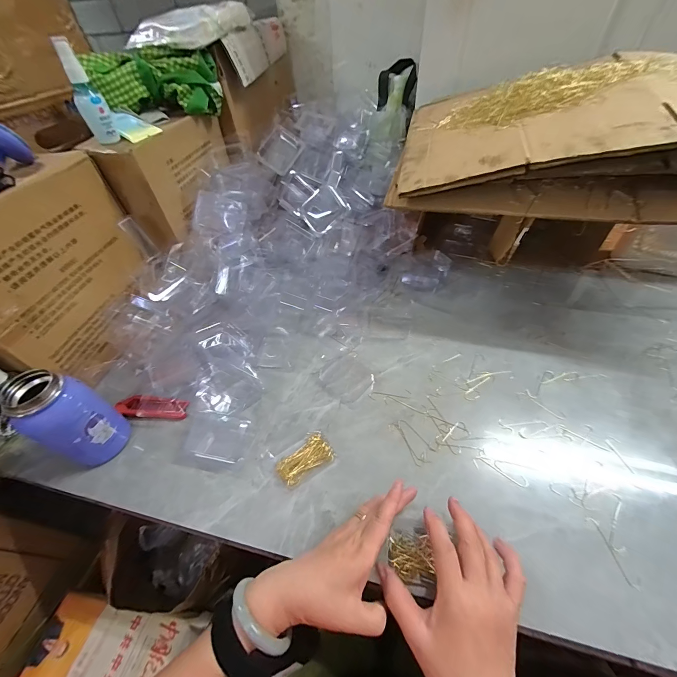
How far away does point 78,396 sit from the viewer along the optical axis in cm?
37.0

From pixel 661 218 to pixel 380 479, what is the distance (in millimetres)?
500

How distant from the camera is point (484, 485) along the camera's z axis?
381 millimetres

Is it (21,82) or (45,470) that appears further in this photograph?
(21,82)

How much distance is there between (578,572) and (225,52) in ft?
3.14

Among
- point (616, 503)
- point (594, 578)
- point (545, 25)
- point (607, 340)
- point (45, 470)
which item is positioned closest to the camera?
point (594, 578)

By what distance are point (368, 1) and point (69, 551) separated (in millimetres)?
1341

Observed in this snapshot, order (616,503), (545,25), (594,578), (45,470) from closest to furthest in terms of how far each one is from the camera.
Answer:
(594,578)
(616,503)
(45,470)
(545,25)

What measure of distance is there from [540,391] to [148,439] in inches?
22.93

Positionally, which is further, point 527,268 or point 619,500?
point 527,268

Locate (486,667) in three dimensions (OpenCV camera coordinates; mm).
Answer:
(118, 262, 247)

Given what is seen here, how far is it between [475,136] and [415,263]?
24.0 cm

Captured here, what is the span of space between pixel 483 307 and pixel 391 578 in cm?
46.6

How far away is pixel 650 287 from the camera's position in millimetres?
595

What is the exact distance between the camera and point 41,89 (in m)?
0.59

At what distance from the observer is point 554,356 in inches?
19.94

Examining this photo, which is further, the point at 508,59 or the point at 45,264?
the point at 508,59

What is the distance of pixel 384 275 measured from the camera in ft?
2.15

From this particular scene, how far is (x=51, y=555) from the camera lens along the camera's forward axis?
552 millimetres

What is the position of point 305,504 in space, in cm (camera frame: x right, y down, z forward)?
(-4.1, 20.1, 37.6)

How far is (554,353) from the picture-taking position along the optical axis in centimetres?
51.1

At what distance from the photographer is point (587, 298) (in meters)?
0.60

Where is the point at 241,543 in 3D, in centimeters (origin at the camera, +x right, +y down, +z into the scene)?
(-11.2, 23.7, 35.7)
